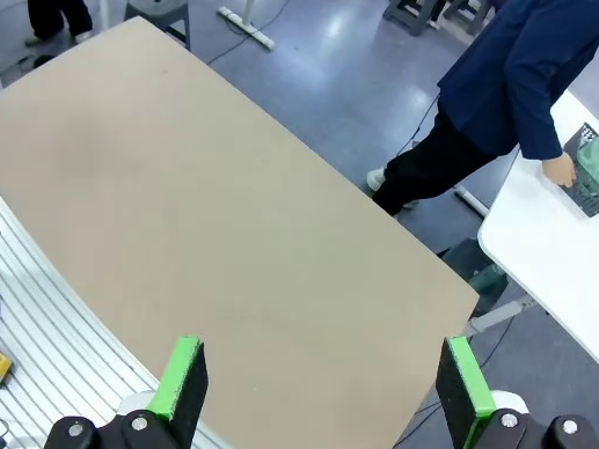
Range to the surface at (423, 145), in meters?
Approximately 1.46 meters.
Depth-wise, the surface at (365, 418) or the surface at (415, 65): which comes first?
The surface at (365, 418).
I'd like the distance from the camera to the surface at (249, 36). I need it in meters.
Approximately 2.50 meters.
How far does the camera sit from the surface at (319, 22), in meters?
Approximately 2.77 meters.
